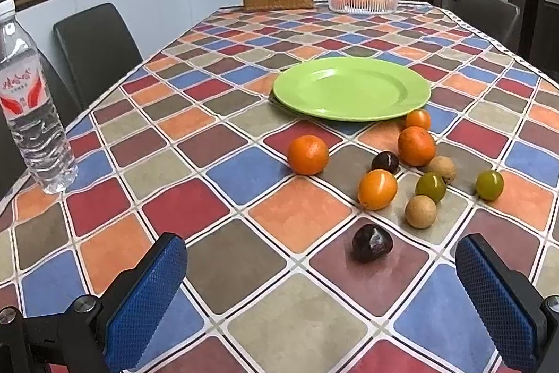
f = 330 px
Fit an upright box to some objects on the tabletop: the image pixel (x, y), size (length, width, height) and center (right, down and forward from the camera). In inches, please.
- dark purple plum: [371, 242], [1.0, 0.8, 0.9], [2.5, 1.8, 8.9] in
- orange fruit: [377, 188], [1.2, 0.9, 1.1], [3.2, 0.3, 10.4] in

